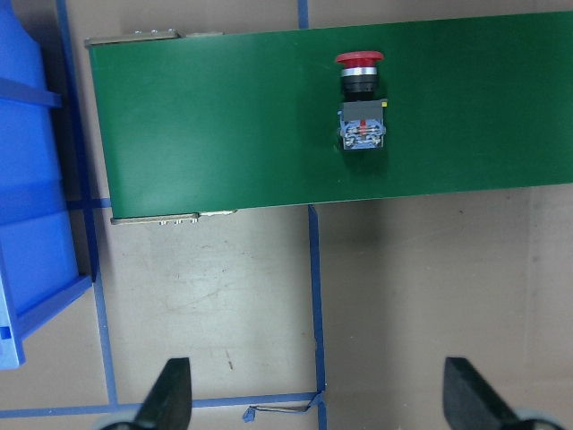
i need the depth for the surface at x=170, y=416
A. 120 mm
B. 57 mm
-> A.
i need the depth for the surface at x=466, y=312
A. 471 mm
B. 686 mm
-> A.
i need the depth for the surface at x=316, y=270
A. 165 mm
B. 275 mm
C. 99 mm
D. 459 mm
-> D.
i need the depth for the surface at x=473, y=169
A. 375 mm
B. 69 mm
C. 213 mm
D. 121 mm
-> A.
